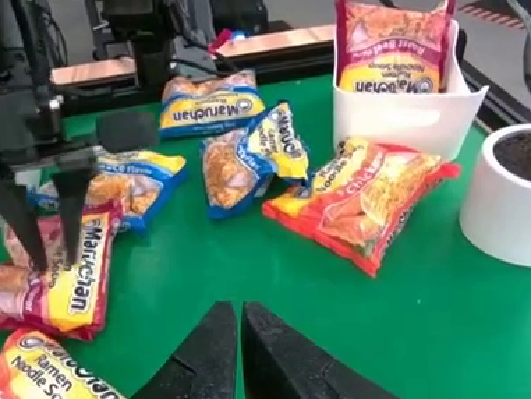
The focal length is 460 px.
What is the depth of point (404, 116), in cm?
40.9
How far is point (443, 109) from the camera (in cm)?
40.0
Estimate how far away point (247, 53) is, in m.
0.69
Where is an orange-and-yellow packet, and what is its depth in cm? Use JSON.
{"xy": [32, 384], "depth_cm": 28.6}
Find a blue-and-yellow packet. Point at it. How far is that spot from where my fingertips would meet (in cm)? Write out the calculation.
Where the fingertips would meet: pixel (248, 329), depth ≈ 10.9 cm
Blue-and-yellow packet: pixel (212, 106), depth ≈ 53.7 cm
Ahead = object depth − fingertip depth = 53.7 − 10.9 = 42.8 cm
Right of the fingertips ≈ -0.1 cm
Down from the fingertips ≈ -18.9 cm
Total distance = √(ahead² + right² + down²) = √(42.8² + (-0.1)² + (-18.9)²) = 46.8 cm
